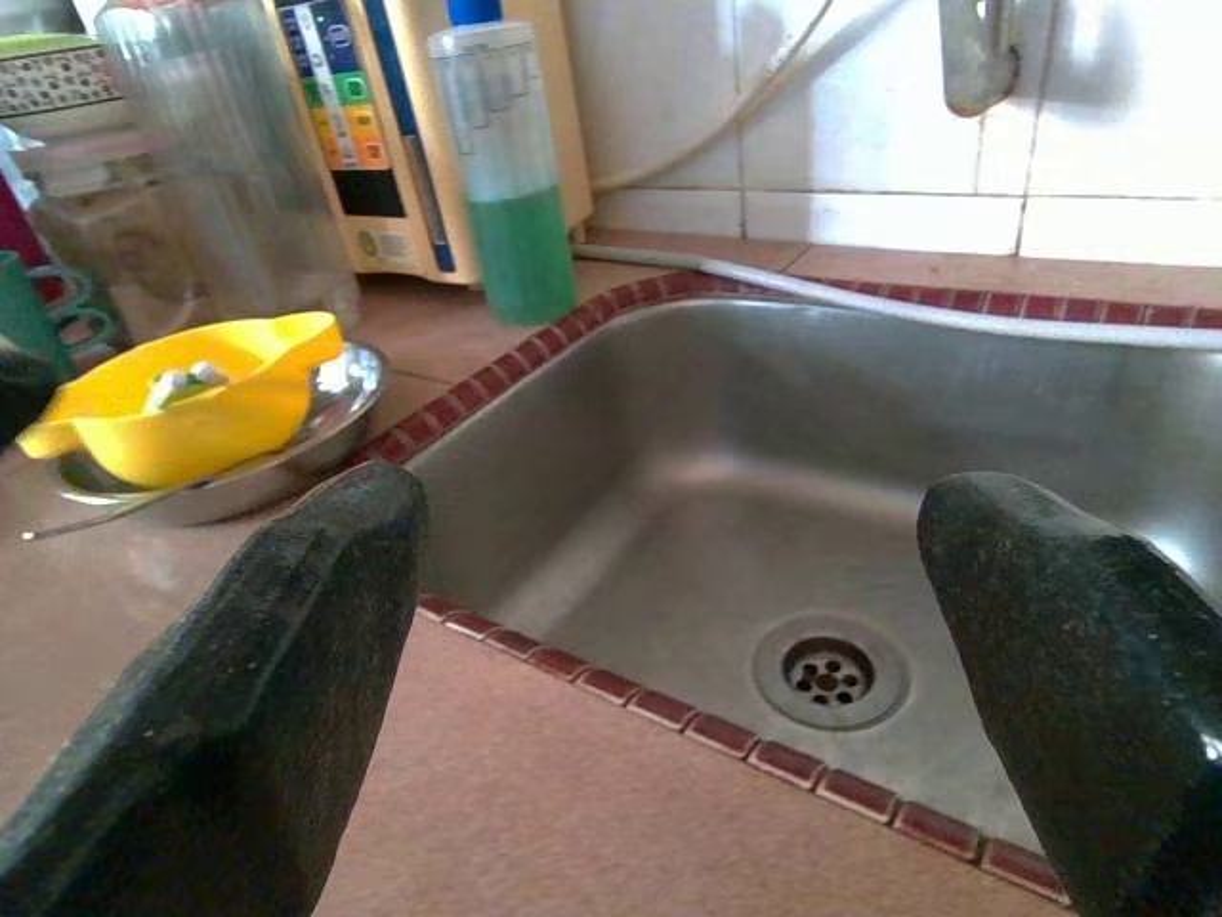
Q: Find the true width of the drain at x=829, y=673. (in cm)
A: 8.3cm
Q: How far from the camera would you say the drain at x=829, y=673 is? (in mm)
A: 439mm
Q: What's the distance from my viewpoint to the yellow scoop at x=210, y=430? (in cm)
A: 33.8cm
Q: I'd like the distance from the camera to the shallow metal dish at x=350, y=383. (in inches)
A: 15.4in
